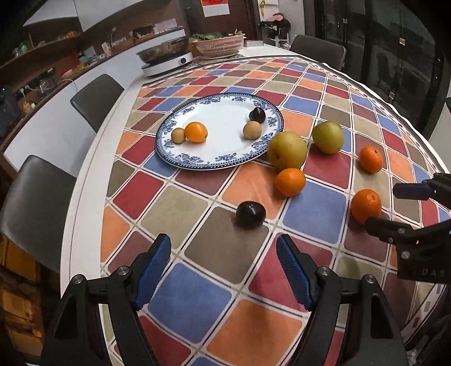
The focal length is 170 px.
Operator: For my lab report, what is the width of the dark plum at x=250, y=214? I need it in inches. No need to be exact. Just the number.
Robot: 1
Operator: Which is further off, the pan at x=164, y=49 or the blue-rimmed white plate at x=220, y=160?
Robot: pan
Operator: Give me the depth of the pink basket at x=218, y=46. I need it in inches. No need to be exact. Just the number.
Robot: 21
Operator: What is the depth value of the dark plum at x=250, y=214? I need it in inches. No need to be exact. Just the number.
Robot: 6
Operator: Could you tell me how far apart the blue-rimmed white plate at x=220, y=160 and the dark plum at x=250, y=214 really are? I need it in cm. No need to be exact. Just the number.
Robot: 9
